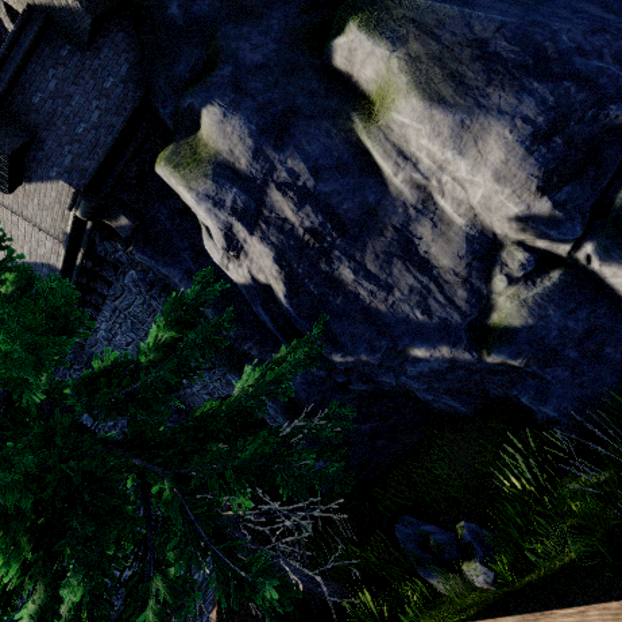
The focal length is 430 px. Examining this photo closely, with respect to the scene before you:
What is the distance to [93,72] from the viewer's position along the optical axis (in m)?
8.19

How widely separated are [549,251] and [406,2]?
4.00 metres

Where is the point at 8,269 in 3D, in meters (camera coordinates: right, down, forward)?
(-3.82, -0.53, 5.16)

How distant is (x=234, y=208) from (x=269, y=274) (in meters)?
1.30

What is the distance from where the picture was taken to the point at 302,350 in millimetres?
6384

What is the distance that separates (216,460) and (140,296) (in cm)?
857

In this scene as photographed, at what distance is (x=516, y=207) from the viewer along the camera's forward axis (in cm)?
594

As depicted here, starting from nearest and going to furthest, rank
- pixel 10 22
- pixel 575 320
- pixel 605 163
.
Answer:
1. pixel 605 163
2. pixel 575 320
3. pixel 10 22

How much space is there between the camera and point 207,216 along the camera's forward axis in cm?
763

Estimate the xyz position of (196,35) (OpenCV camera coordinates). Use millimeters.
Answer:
(-2129, -5080, 7583)

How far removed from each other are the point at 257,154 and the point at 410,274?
3.21 m

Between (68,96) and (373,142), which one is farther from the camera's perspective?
(68,96)

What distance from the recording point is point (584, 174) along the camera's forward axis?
567 cm

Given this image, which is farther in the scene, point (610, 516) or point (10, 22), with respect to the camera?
point (10, 22)

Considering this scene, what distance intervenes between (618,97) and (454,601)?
647 centimetres

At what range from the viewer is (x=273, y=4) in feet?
23.9

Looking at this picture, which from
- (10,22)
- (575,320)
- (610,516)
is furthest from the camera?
(10,22)

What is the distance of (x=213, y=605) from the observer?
21.3ft

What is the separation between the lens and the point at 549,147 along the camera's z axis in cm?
565

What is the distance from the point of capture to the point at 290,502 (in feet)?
36.0

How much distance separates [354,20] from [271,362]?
5.29m

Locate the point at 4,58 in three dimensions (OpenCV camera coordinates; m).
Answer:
(-5.99, -4.93, 7.80)

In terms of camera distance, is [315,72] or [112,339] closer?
[315,72]
